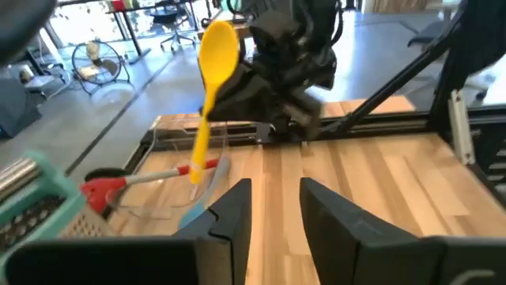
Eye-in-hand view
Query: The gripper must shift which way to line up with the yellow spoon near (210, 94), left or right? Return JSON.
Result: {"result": "left"}
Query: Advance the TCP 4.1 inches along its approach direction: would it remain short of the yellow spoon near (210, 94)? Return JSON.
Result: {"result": true}
